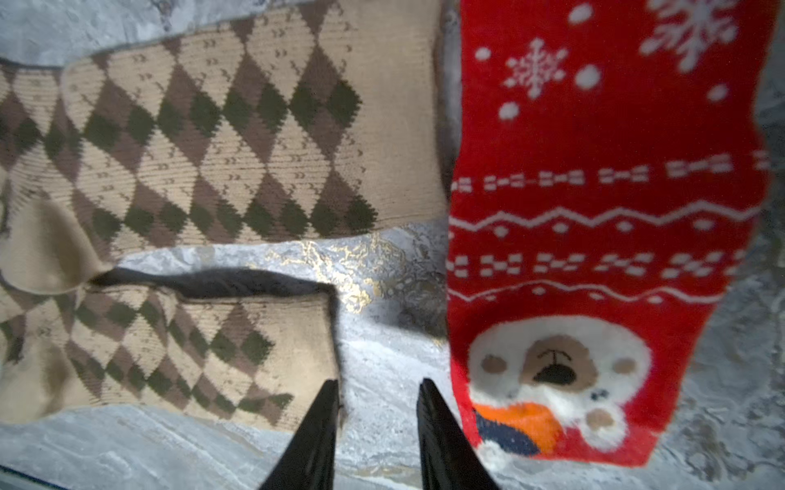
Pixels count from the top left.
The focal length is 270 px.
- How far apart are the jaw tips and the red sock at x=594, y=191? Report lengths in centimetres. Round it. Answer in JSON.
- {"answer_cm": 9}
